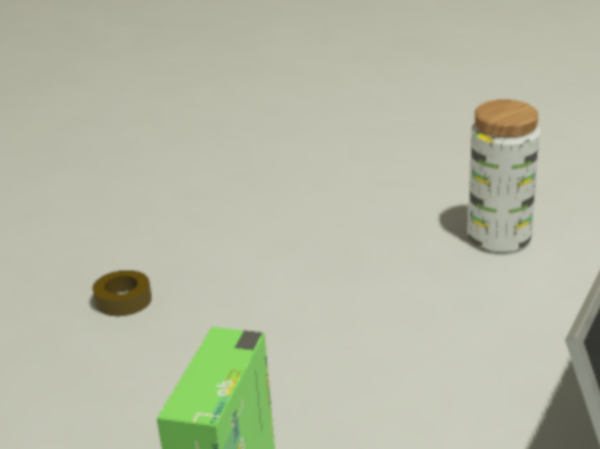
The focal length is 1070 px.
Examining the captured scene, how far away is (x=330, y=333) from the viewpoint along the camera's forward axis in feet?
3.276

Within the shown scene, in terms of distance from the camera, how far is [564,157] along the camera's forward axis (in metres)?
1.292

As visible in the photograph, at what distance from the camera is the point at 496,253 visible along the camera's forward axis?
1.106 metres

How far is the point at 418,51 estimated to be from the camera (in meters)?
1.618

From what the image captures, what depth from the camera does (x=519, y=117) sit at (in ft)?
3.425

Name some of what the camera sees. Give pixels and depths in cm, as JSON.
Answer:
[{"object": "jar", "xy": [503, 174], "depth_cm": 105.5}]
